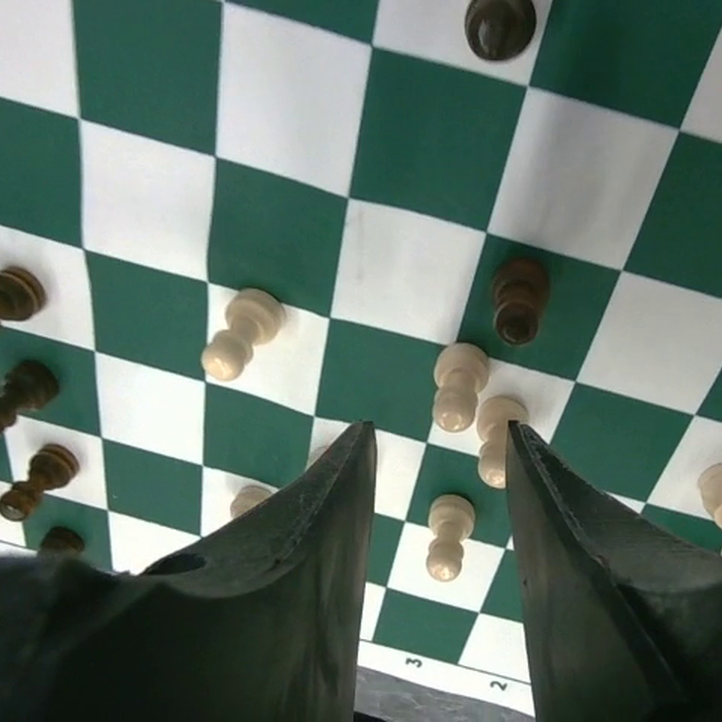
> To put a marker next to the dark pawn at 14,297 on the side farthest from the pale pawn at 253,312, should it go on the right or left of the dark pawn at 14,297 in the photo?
left
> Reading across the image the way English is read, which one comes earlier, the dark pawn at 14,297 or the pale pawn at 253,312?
the dark pawn
